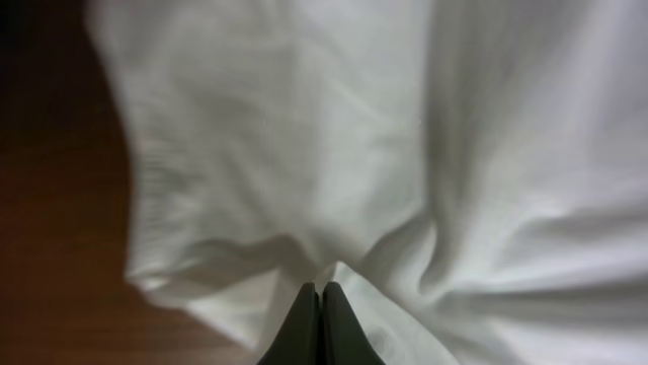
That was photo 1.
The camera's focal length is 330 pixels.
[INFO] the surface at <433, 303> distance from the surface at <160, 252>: 14 centimeters.
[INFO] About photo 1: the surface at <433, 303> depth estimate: 14 centimeters.
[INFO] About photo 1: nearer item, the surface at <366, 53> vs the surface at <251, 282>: The surface at <366, 53>.
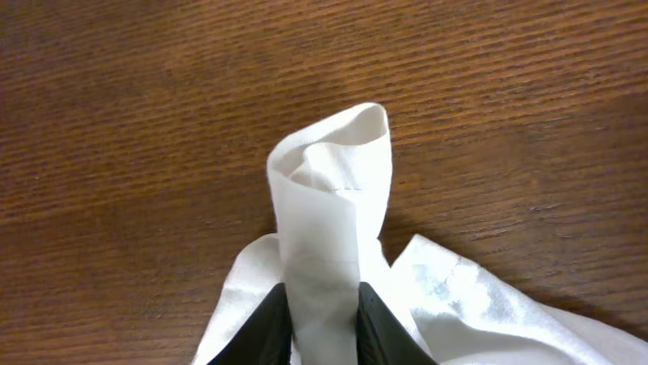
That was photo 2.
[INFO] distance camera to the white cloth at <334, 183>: 10 centimeters.
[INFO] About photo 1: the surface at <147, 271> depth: 18 centimeters.
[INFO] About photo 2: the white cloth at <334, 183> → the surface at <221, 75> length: 6 centimeters.
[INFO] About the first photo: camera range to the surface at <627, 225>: 11 centimeters.
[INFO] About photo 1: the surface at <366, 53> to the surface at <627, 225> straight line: 11 centimeters.
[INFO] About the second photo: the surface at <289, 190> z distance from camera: 9 centimeters.
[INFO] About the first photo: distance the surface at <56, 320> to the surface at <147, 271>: 9 centimeters.
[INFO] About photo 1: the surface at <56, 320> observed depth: 20 centimeters.
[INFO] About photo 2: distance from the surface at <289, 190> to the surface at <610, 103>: 10 centimeters.
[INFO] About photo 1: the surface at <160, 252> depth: 17 centimeters.
